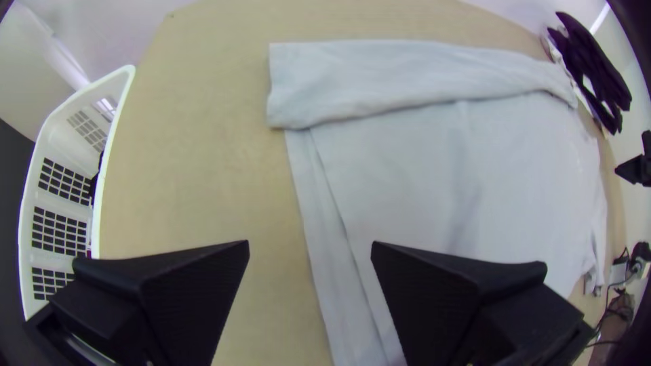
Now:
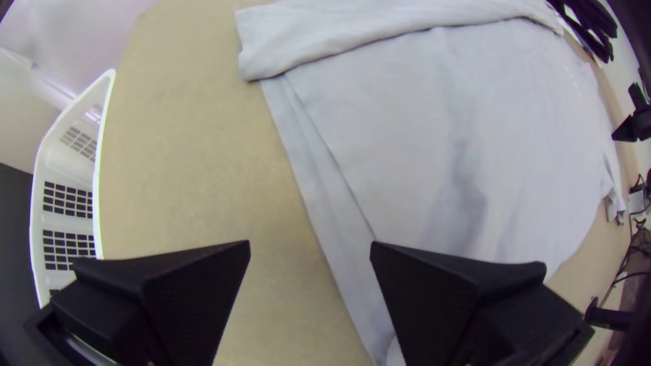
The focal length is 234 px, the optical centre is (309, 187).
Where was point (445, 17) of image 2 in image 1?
[470, 90]
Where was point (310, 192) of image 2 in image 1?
[317, 253]
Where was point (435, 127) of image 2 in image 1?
[439, 207]
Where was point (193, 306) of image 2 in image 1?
on the gripper
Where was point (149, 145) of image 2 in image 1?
[161, 166]
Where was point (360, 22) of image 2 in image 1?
[390, 84]
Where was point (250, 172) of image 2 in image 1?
[262, 223]
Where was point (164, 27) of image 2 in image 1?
[193, 36]
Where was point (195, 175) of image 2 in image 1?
[207, 212]
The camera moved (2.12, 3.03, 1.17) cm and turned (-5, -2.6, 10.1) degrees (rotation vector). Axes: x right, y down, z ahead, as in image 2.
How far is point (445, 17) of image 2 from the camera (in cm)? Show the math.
Same point in image 1: (470, 90)
Lens distortion: too large to triangulate
Estimated depth ≈ 19.3 cm
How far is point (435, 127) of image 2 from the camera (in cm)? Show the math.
Same point in image 1: (439, 207)
Lens distortion: too large to triangulate
Estimated depth ≈ 17.1 cm
